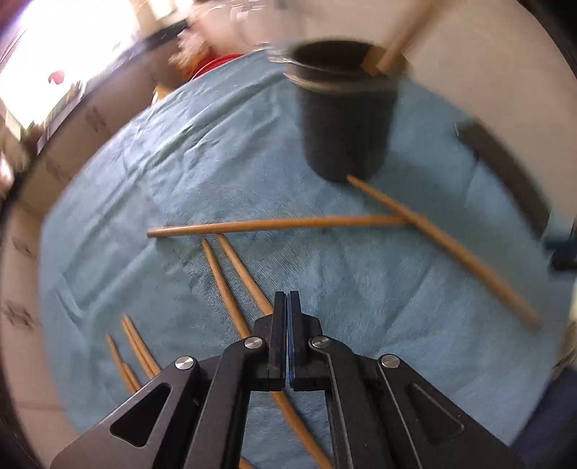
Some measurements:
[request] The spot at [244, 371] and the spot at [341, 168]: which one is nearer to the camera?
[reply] spot at [244, 371]
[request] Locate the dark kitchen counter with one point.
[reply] no dark kitchen counter in this image
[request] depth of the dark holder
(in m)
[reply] 0.117
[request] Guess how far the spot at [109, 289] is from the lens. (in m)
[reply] 0.167
